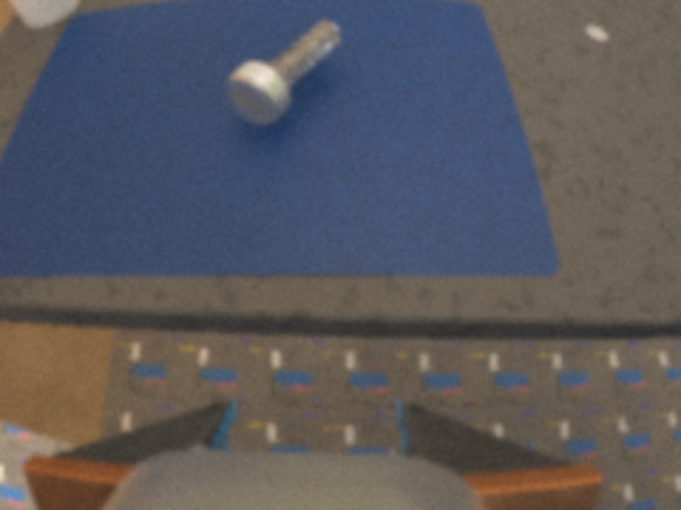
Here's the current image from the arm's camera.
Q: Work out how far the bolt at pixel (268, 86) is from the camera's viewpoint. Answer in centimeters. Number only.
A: 26.3
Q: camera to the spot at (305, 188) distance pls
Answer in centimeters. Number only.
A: 27.1
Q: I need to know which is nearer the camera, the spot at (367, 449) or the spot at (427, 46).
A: spot at (427, 46)
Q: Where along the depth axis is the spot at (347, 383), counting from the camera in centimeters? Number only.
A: 112.4
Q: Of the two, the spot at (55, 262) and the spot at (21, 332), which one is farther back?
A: spot at (21, 332)
